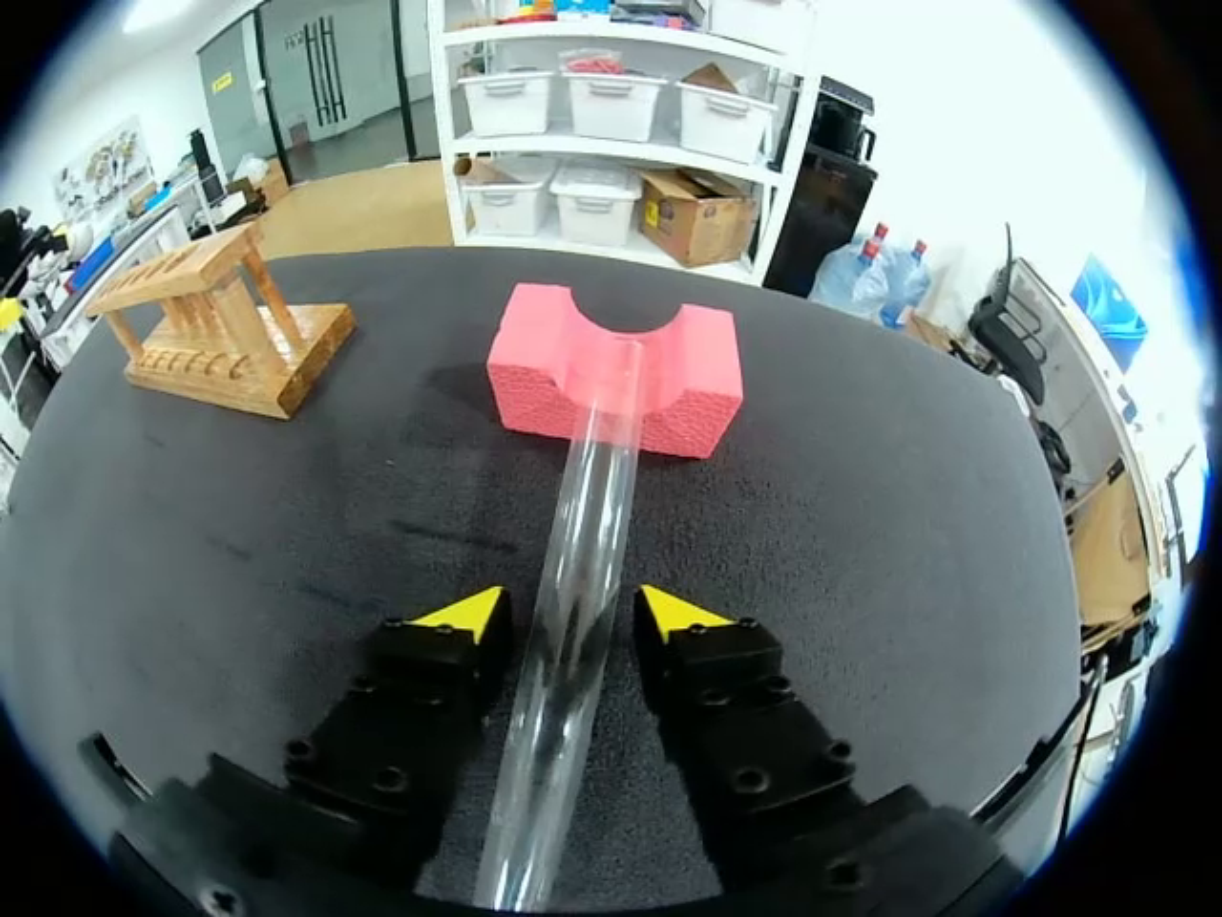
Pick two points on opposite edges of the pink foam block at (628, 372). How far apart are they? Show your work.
Actual size ≈ 8.0 cm
Edge pixels: (490, 352), (743, 389)
Size in pixels = √((743 − 490)² + (389 − 352)²) = 256 px
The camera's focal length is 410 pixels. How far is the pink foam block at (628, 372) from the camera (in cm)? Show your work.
Distance = focal length × actual size / size in pixels = 410 × 8.0 / 256 = 12.8 cm
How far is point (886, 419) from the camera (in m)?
0.17
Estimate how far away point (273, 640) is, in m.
0.10
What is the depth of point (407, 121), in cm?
224.5
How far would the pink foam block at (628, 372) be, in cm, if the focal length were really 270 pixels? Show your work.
Distance = focal length × actual size / size in pixels = 270 × 8.0 / 256 = 8.4 cm
